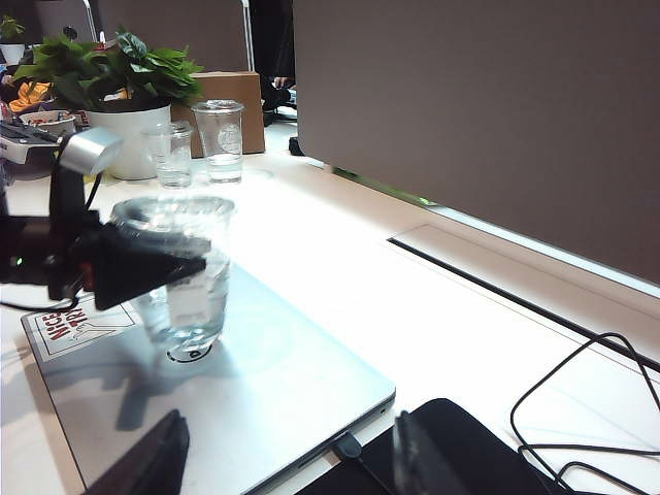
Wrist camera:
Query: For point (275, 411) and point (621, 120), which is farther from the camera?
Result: point (621, 120)
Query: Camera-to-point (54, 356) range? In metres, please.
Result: 0.428
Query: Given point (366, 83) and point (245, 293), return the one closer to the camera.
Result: point (245, 293)
